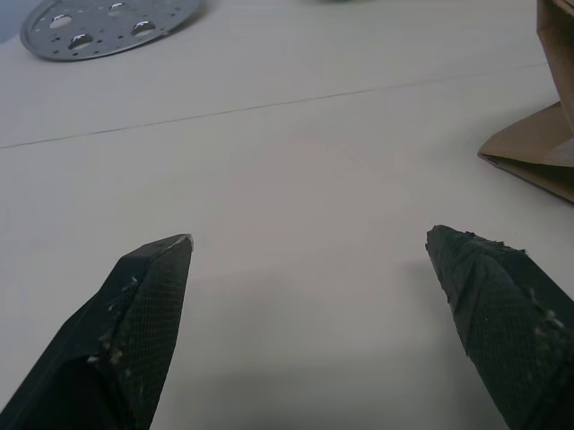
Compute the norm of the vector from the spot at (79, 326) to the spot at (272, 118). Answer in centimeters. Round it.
approx. 17 cm
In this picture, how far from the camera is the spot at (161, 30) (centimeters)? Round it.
approx. 32 cm
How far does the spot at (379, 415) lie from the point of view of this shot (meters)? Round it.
approx. 0.09 m
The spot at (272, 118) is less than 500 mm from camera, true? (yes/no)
yes
